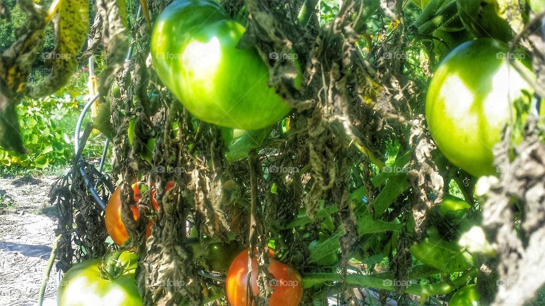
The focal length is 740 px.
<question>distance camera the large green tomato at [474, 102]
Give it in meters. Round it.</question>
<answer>0.42m</answer>
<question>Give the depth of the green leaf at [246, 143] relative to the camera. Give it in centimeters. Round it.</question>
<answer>52cm</answer>
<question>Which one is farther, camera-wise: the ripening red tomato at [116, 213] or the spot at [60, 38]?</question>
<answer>the ripening red tomato at [116, 213]</answer>
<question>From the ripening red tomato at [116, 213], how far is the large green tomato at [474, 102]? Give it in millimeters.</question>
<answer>339mm</answer>
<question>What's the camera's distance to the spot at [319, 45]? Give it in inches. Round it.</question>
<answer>17in</answer>
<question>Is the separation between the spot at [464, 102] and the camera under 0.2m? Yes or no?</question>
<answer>no</answer>
